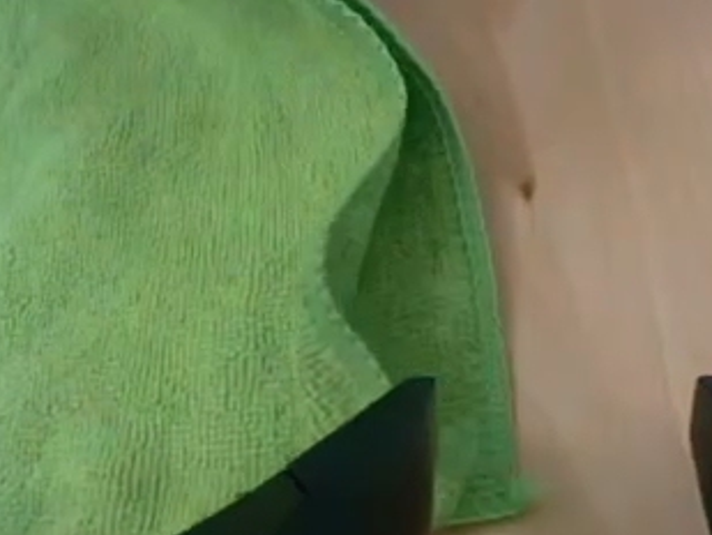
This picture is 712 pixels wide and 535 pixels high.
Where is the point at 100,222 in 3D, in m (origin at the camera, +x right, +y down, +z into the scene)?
(-0.060, -0.011, 0.193)

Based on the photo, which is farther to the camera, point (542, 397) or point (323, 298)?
point (323, 298)

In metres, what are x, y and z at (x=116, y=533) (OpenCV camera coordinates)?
(-0.046, 0.052, 0.154)

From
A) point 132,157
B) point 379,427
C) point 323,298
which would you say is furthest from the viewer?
point 132,157

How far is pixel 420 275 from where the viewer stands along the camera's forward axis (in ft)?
0.460

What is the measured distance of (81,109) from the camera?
214 mm

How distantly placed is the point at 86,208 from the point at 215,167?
0.039 m

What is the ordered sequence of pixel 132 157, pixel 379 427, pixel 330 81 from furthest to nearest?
1. pixel 132 157
2. pixel 330 81
3. pixel 379 427

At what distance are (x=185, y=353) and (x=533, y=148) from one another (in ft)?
0.271

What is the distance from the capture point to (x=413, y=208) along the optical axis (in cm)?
14.7

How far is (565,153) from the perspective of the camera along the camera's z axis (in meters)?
0.138

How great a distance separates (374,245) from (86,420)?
7.4 centimetres

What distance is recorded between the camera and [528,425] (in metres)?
0.121

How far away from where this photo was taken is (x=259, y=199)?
168 mm

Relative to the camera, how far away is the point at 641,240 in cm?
12.3

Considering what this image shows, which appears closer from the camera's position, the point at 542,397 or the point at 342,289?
the point at 542,397

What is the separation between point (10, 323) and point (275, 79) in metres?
0.087

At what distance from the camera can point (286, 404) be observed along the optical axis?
144 mm

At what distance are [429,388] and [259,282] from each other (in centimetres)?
6.5

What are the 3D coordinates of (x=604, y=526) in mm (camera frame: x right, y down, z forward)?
(38, 40, 108)

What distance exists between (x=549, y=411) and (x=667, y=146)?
52 mm

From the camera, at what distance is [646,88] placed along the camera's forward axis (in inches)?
5.30

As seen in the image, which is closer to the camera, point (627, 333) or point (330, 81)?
point (627, 333)
